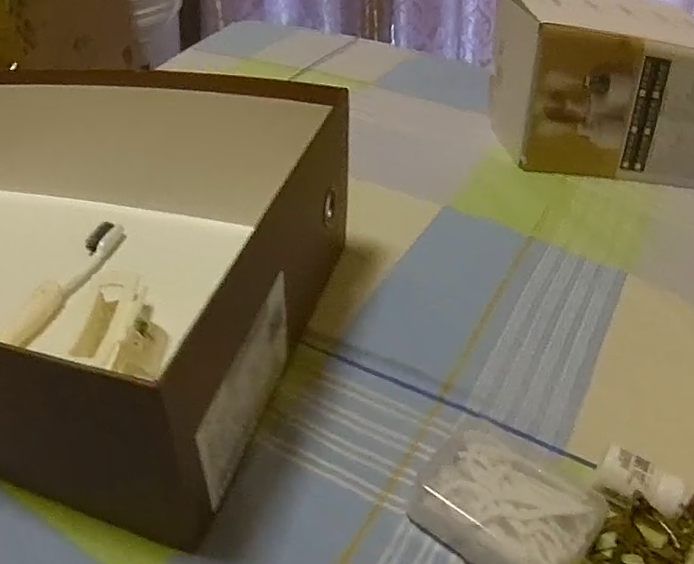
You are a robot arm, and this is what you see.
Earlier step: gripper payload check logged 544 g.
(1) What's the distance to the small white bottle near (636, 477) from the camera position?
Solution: 31 cm
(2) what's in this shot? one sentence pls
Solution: A table with a patterned cloth holds an open dark box with a toothbrush inside, a clear case of white items, a small white bottle and a printed carton.
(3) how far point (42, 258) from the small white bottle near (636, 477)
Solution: 40 cm
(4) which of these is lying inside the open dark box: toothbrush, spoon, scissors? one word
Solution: Toothbrush
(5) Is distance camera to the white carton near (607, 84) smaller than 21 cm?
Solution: no
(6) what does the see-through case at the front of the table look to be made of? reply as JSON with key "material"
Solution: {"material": "plastic"}
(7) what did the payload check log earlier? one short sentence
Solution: The payload check logged 544 g.
